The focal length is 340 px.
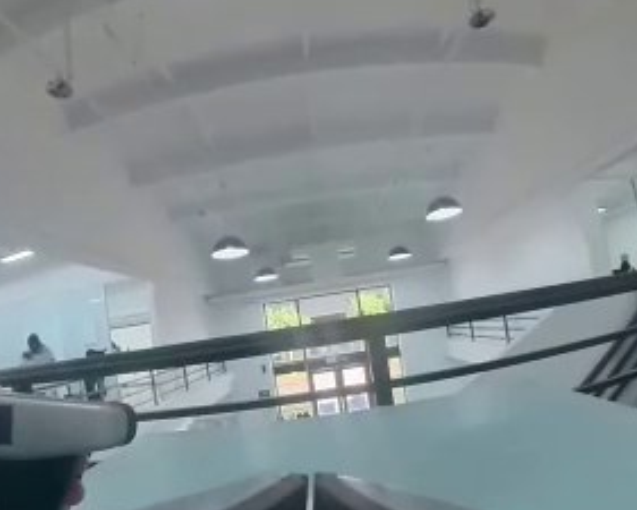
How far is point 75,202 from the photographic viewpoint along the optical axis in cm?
402.4

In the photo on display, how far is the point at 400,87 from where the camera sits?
407.6cm

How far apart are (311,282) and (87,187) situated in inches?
169.98

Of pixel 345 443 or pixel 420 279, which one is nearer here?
pixel 345 443

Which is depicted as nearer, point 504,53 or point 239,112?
point 504,53

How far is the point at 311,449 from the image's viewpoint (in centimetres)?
69.3

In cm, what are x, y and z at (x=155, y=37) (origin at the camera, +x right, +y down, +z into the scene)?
(-152.0, -211.1, 287.6)

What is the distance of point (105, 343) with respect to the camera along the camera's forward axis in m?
5.110

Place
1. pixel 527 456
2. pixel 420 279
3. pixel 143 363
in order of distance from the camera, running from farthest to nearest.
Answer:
pixel 420 279 > pixel 143 363 > pixel 527 456

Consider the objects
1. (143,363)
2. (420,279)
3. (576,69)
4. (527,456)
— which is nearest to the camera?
(527,456)

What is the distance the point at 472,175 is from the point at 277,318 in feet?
15.055

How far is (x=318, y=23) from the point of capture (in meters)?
3.135

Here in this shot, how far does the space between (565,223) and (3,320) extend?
934.1 cm

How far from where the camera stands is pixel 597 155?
3.046m

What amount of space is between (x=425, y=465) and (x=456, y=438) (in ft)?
0.446

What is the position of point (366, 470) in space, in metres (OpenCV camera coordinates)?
(0.090, 0.395, 0.550)

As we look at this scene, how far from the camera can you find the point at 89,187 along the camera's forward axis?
4.212 metres

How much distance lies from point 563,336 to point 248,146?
452.3 cm

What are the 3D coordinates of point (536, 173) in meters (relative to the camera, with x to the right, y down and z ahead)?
(2.876, -1.160, 4.137)

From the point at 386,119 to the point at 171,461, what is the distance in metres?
4.828

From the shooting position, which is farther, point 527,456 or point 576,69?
point 576,69

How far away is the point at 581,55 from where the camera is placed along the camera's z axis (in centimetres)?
290.8

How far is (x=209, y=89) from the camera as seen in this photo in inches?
141.58
